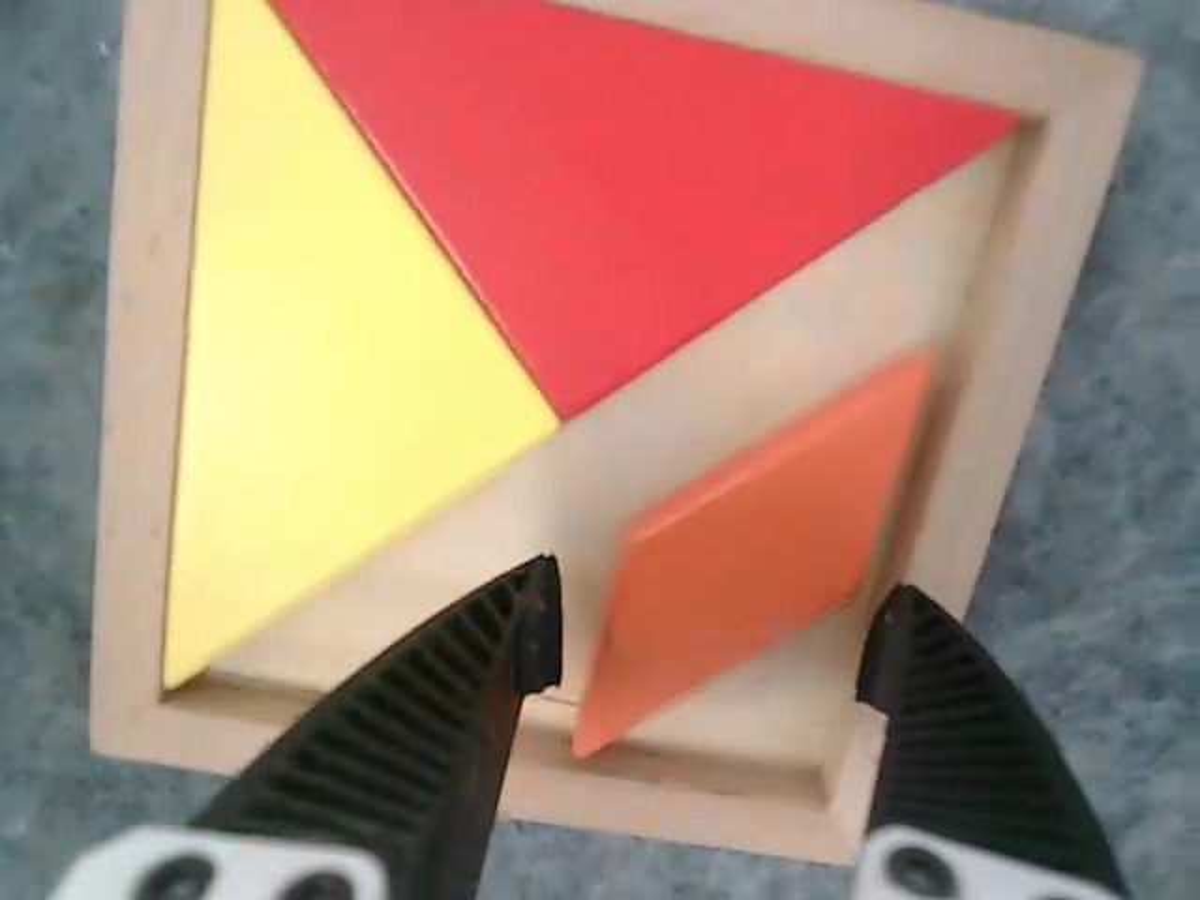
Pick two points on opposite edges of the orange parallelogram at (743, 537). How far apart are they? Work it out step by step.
Actual size ≈ 2.7 cm
Edge pixels: (704, 473), (798, 629)
Apparent size = √((798 - 704)² + (629 - 473)²) = 182 px
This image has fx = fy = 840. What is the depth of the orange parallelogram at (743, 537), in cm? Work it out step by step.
Depth = focal length · actual size / apparent size = 840 · 2.7 / 182 = 12.5 cm
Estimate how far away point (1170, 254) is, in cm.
11.6
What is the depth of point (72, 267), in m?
0.117
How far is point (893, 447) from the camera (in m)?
0.118
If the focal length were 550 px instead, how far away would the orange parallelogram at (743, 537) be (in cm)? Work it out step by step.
Depth = focal length · actual size / apparent size = 550 · 2.7 / 182 = 8.2 cm
